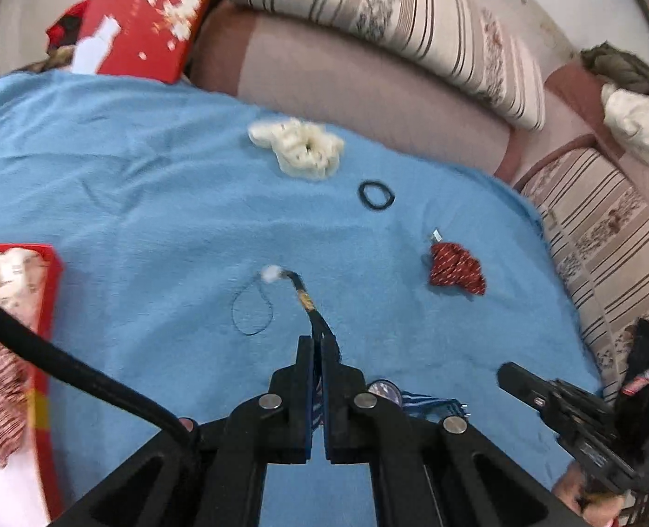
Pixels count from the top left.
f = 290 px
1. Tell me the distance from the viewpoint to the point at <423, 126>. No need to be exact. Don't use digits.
five hundred ten millimetres
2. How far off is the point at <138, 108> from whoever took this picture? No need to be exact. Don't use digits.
three hundred three millimetres
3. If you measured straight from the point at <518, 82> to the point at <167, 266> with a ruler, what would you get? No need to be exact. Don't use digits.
seven hundred sixteen millimetres
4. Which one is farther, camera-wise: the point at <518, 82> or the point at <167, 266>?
the point at <518, 82>
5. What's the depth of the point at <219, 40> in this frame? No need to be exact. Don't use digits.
three hundred fifty-nine millimetres
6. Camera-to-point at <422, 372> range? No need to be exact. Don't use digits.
two hundred fifty-one millimetres
